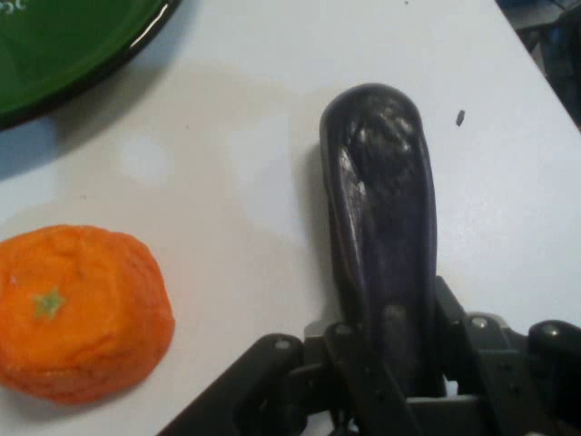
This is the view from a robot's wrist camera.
Q1. Give the depth of the surface at [272, 24] relative to the camera.
1) 406 mm
2) 166 mm
3) 106 mm
4) 260 mm
A1. 4)

Q2. distance camera the surface at [133, 210]
1) 130 mm
2) 226 mm
A2. 2)

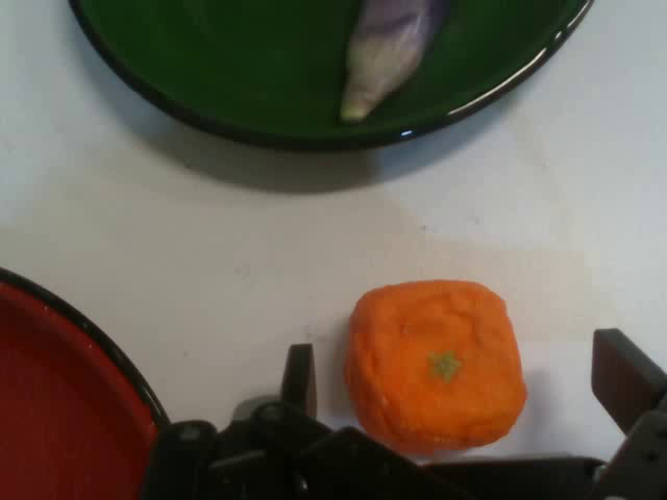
Q3. Give the depth of the surface at [75, 149] relative to the camera.
1) 263 mm
2) 373 mm
A3. 1)

Q4. distance camera the surface at [414, 184]
1) 482 mm
2) 249 mm
3) 129 mm
A4. 2)

